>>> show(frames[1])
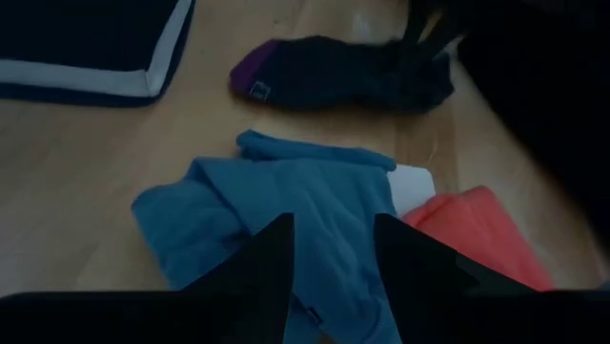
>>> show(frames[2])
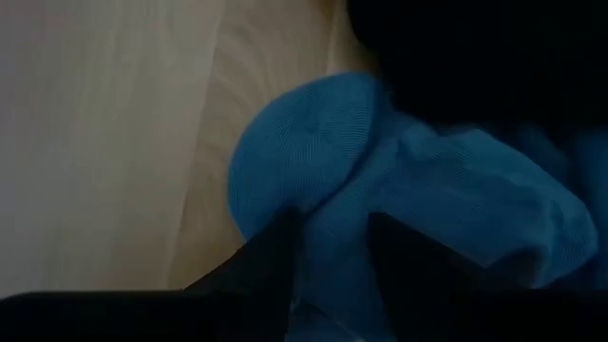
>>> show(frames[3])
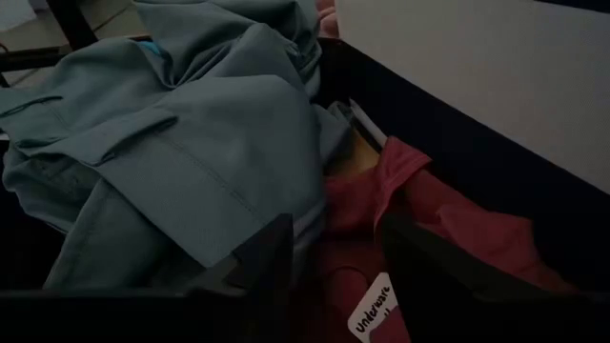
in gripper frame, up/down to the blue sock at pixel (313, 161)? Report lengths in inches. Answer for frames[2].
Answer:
up: 1.1
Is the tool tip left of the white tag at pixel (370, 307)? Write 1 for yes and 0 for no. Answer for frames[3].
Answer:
1
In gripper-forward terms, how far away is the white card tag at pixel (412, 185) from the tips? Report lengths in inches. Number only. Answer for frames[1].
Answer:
2.9
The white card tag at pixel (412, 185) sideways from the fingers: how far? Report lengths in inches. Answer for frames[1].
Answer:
right: 2.0
